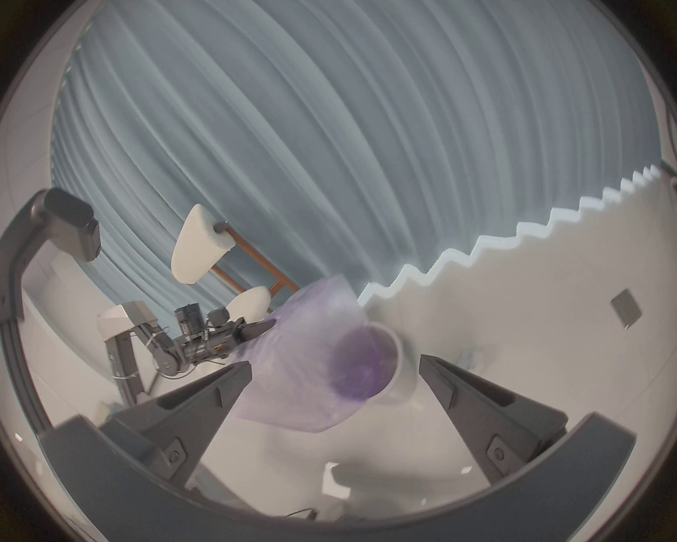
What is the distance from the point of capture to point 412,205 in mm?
644

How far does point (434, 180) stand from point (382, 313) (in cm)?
56.8

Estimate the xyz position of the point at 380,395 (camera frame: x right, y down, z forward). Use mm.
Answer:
(99, 286, 376)

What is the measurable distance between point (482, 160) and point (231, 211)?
0.978 metres

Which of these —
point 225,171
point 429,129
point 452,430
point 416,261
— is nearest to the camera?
point 452,430

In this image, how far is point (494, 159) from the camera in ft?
1.533

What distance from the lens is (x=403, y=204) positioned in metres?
0.650

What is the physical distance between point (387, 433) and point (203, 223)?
855mm

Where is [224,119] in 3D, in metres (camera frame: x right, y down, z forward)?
(-0.401, -0.536, 0.479)

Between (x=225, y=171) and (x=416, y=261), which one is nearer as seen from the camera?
(x=225, y=171)

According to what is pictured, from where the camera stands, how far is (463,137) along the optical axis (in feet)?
1.456

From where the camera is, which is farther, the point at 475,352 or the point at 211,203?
the point at 211,203

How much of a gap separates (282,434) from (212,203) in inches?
39.39

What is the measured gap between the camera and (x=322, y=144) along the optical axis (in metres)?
0.522

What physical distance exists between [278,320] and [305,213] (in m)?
0.452

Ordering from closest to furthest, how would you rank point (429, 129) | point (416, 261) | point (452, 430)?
point (452, 430), point (429, 129), point (416, 261)

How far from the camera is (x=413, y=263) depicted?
79.8 cm

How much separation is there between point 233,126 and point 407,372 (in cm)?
95.2

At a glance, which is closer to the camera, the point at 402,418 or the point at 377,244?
the point at 402,418

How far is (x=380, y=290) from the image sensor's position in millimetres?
898

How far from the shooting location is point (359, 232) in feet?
2.389

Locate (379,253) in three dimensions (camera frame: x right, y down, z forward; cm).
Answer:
(17.4, -7.4, 77.7)

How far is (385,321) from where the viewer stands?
764 millimetres
